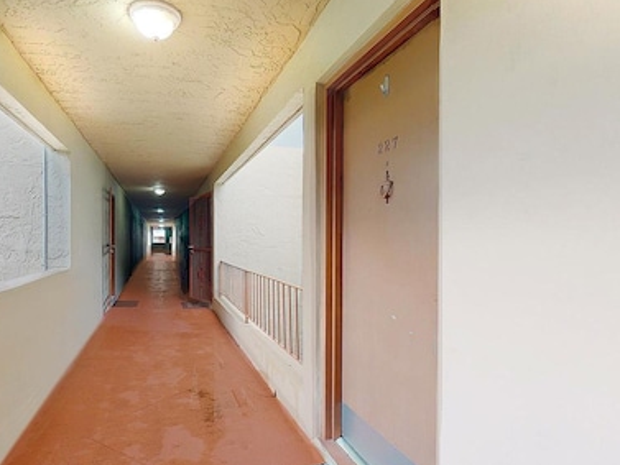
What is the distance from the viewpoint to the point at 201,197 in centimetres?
596

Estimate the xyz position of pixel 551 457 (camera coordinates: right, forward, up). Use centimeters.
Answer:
(49, 81, -48)

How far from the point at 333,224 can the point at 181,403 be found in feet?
5.38

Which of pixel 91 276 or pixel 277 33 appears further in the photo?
pixel 91 276

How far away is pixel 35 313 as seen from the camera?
6.51 feet

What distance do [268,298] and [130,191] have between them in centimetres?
539

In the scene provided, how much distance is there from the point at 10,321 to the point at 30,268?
2.11ft

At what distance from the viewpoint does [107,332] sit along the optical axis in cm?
376

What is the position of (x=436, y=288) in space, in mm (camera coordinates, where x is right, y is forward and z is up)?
(414, 1297, -201)

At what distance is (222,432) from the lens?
6.33 ft

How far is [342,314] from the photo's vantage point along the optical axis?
1.84m

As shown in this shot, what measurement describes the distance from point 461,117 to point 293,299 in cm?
232

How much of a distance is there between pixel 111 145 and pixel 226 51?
2.39 m

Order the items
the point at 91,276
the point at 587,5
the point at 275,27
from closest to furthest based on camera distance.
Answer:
the point at 587,5, the point at 275,27, the point at 91,276

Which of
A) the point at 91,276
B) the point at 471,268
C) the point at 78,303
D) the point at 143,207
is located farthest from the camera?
the point at 143,207

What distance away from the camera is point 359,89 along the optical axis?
69.3 inches

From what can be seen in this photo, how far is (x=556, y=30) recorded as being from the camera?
834 mm

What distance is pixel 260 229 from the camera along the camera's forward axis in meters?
4.61

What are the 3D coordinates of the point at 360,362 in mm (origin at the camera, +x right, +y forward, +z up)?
(213, 1692, -625)

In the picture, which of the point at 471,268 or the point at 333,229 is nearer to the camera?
the point at 471,268

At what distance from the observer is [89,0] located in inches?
57.4

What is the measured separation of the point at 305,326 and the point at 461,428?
3.50 ft

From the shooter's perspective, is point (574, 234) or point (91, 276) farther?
point (91, 276)
